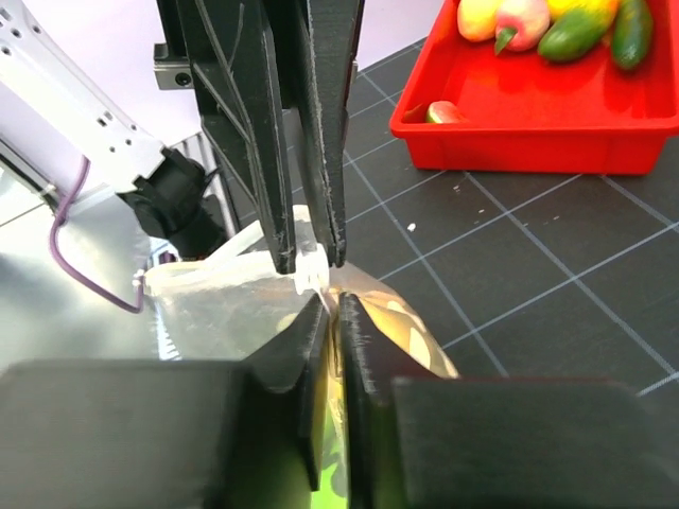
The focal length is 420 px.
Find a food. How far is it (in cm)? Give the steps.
Location: (632, 36)
Edges: (615, 31), (652, 39)
Span in the image = √((652 − 615)² + (39 − 31)²) = 38 px
True span ≈ 4.6 cm
Depth = focal length × true span / span in the image = 420 × 4.6 / 38 = 50.8 cm
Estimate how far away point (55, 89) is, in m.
0.376
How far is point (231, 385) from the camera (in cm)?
3.7
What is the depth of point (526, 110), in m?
0.545
